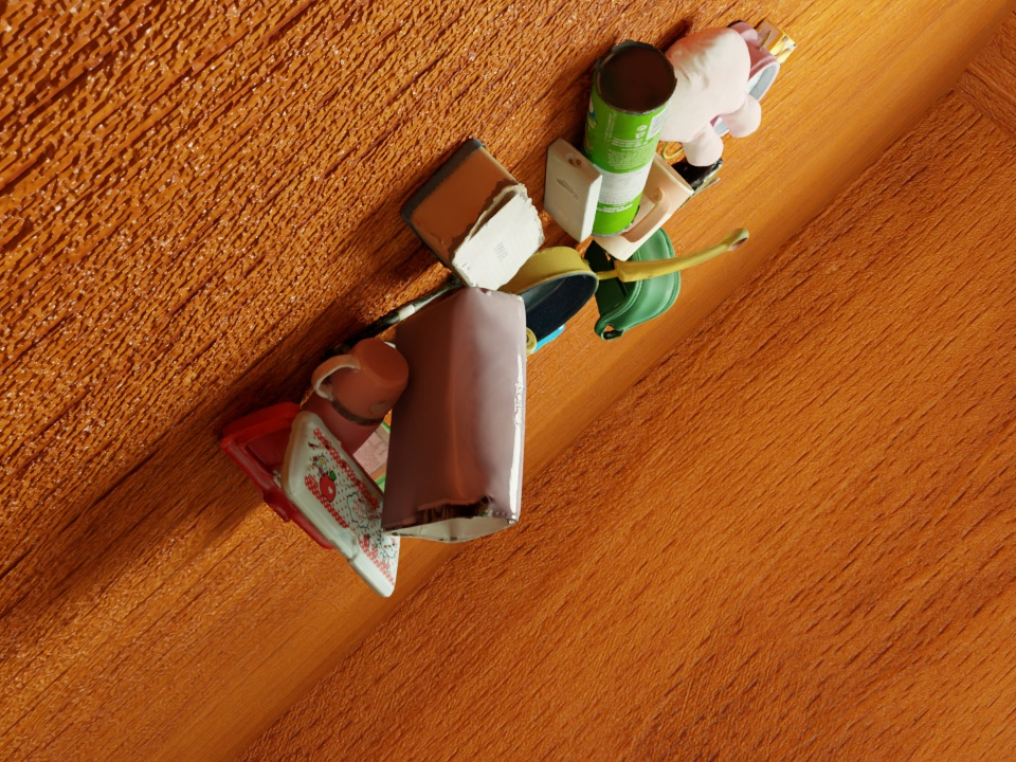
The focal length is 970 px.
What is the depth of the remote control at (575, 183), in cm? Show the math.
Edge pixels: (577, 149), (569, 235)
True span parallel to the image plane ≈ 8.3 cm
Span in pixels = √((577 − 569)² + (235 − 149)²) = 86 px
Distance = focal length × true span / span in pixels = 970 × 8.3 / 86 = 93.6 cm
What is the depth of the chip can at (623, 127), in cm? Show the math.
Edge pixels: (648, 43), (592, 234)
True span parallel to the image plane ≈ 18.4 cm
Span in pixels = √((648 − 592)² + (234 − 43)²) = 199 px
Distance = focal length × true span / span in pixels = 970 × 18.4 / 199 = 89.7 cm
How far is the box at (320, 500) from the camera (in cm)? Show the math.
Edge pixels: (238, 419), (391, 595)
True span parallel to the image plane ≈ 20.1 cm
Span in pixels = √((391 − 238)² + (595 − 419)²) = 233 px
Distance = focal length × true span / span in pixels = 970 × 20.1 / 233 = 83.7 cm
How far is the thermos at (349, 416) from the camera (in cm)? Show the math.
Edge pixels: (311, 377), (387, 453)
True span parallel to the image plane ≈ 9.7 cm
Span in pixels = √((387 − 311)² + (453 − 377)²) = 107 px
Distance = focal length × true span / span in pixels = 970 × 9.7 / 107 = 87.9 cm
